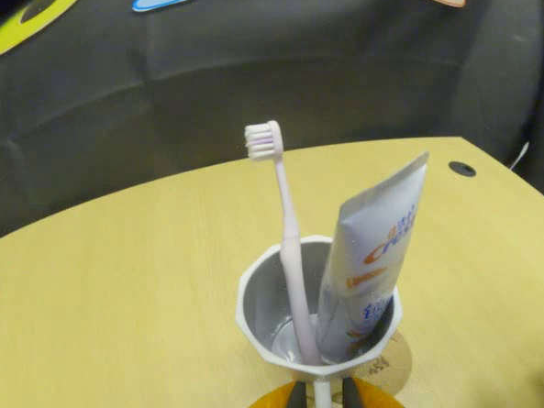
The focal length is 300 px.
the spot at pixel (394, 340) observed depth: 19.8 centimetres.
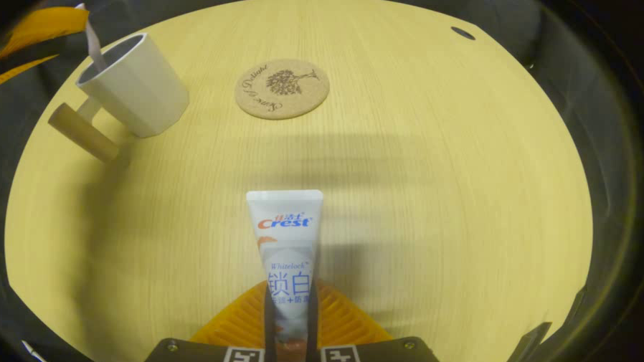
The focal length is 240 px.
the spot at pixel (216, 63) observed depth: 23.8 centimetres.
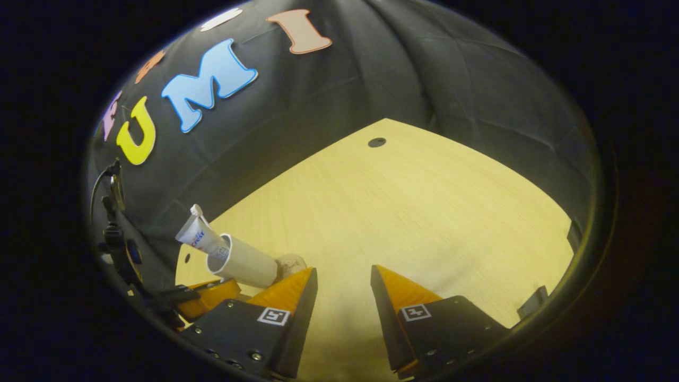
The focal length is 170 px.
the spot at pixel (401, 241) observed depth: 25.5 centimetres.
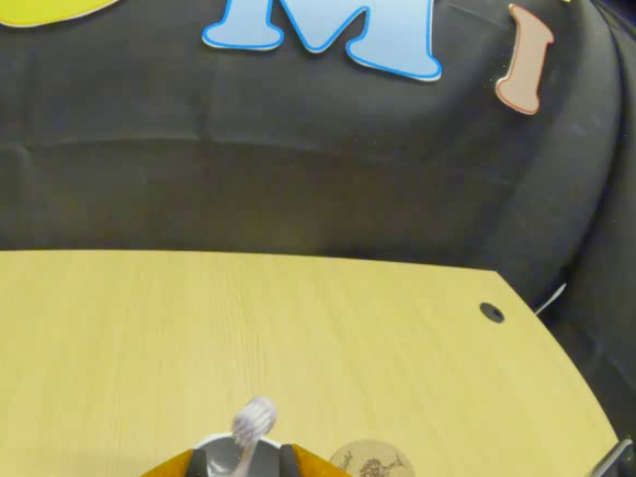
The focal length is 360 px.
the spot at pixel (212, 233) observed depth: 57.1 centimetres.
